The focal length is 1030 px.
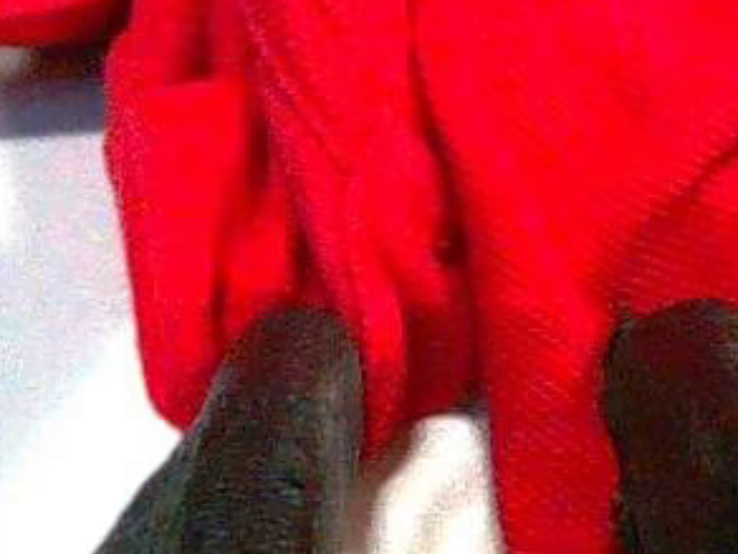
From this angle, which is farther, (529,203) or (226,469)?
(529,203)

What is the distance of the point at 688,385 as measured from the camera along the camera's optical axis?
0.282 ft

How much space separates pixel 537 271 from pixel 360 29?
0.106ft

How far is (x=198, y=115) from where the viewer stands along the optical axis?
0.353ft

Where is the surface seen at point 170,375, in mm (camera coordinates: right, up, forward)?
(-22, -11, 117)

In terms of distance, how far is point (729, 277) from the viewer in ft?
0.372

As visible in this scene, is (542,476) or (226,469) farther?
(542,476)

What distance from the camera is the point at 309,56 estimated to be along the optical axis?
10.6cm

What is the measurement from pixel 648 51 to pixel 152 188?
6.0 cm

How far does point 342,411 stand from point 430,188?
35mm

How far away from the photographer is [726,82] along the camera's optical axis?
0.373ft

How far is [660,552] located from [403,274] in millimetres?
40

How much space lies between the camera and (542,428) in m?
0.104

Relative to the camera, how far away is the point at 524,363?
10.6 cm

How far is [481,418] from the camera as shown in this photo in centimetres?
11.4

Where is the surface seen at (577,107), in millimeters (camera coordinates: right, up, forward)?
(24, 20, 116)

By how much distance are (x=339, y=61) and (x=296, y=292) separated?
0.98 inches

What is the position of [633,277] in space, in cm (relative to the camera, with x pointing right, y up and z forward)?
(2.9, 0.0, 11.2)

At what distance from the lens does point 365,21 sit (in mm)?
110

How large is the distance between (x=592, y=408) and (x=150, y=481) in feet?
0.155
